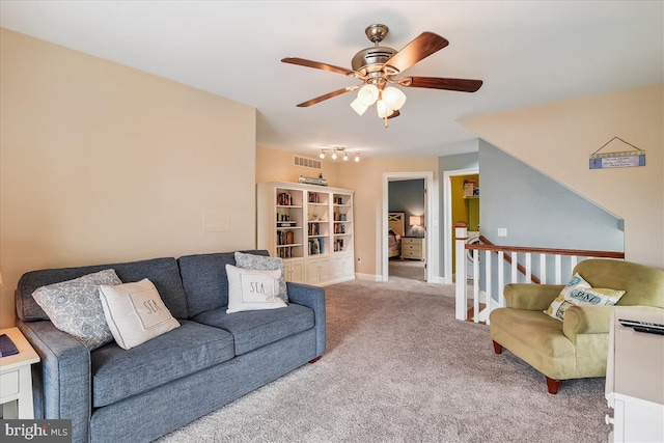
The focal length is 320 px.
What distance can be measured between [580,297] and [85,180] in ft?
12.2

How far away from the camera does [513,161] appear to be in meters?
4.16

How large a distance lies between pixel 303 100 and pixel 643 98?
311 cm

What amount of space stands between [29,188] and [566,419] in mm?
3597

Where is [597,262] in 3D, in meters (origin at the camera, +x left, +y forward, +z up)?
(-2.15, 2.62, -0.34)

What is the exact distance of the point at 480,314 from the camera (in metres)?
3.86

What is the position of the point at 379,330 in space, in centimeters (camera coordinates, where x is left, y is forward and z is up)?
(-51, 348, -117)

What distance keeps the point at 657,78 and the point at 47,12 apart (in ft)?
14.7

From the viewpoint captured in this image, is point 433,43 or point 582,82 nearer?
point 433,43

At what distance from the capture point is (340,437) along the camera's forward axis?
1.76m

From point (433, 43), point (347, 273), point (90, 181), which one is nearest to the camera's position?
point (433, 43)

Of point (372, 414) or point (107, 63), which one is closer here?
point (372, 414)

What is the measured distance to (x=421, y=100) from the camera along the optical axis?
10.6ft

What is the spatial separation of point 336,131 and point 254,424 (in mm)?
3485

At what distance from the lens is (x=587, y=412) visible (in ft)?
6.47

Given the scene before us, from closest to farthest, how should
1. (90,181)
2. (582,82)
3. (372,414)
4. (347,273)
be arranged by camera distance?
(372,414) → (90,181) → (582,82) → (347,273)

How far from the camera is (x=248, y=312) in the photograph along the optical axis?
2.47 metres

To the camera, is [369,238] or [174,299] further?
[369,238]

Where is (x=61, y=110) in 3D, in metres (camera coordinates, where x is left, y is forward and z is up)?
(1.84, 2.20, 0.76)

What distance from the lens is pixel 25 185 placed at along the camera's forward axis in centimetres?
205

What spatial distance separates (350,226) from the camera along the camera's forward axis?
21.6ft

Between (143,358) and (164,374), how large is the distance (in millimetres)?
142

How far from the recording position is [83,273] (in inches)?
81.1
